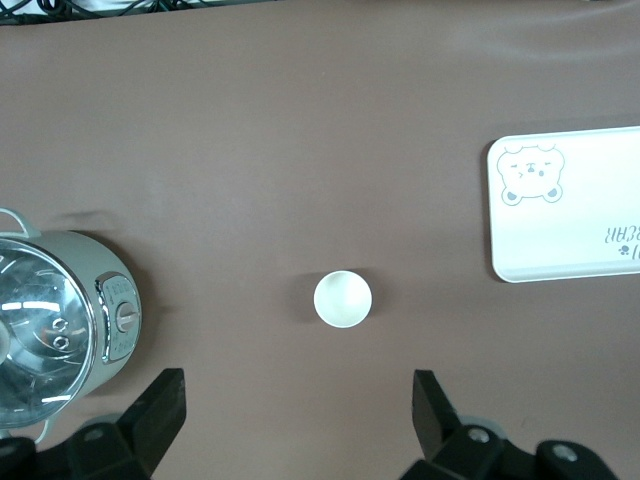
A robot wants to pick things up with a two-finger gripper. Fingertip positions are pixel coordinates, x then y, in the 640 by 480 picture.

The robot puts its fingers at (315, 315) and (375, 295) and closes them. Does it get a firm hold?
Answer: Yes

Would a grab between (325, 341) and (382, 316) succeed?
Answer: No

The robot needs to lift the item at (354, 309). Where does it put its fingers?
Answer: [[311, 299], [371, 288]]

